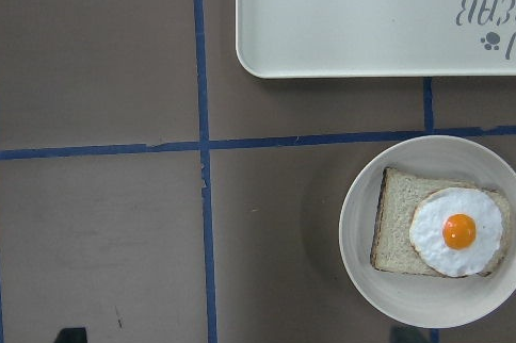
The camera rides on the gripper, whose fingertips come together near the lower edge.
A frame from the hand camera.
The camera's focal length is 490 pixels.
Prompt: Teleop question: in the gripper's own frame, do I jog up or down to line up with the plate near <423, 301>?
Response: down

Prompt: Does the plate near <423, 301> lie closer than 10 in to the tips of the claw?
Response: no

